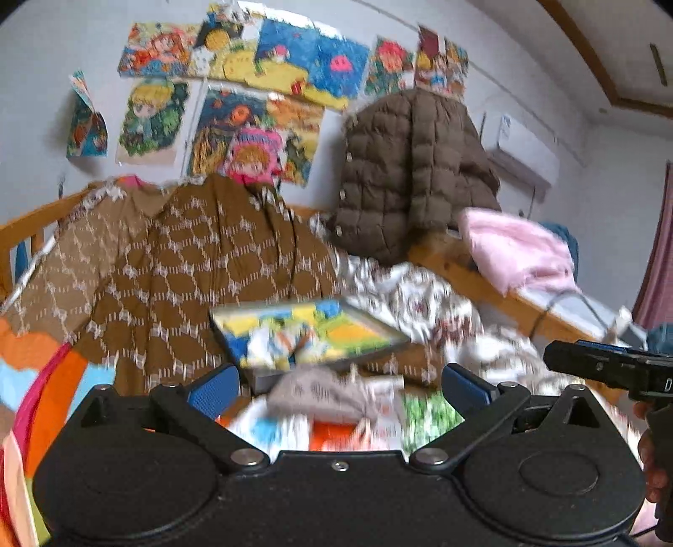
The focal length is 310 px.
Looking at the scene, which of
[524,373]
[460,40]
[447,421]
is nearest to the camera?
[447,421]

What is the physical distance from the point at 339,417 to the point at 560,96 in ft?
10.048

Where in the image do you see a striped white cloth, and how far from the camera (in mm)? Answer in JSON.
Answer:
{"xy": [286, 341], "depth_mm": 528}

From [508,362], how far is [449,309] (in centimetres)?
27.0

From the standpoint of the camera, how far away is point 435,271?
937 millimetres

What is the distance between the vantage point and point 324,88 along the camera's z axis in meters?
1.198

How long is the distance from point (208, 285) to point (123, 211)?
1.506 ft

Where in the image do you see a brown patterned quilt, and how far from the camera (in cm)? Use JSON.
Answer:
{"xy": [202, 269], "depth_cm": 66.1}

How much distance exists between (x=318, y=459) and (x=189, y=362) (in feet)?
1.463

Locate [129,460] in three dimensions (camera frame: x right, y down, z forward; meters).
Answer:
(-0.046, 0.036, 0.049)

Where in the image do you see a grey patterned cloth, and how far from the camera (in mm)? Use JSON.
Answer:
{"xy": [316, 391], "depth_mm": 384}

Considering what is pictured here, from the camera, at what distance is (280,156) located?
1256mm

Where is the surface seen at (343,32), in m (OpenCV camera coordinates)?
(0.006, -1.209, 1.101)

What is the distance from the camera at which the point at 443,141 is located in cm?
90.4

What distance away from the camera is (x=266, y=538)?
3.9cm

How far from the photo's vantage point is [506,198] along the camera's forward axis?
1.979m

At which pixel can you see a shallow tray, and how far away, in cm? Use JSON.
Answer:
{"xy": [370, 349], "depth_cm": 59.0}

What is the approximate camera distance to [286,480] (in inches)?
2.12

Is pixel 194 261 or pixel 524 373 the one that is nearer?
pixel 524 373

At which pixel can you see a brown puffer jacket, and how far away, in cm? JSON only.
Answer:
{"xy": [412, 177], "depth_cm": 96.9}

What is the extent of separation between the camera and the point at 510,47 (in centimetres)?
147.5

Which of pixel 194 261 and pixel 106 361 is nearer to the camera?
pixel 106 361
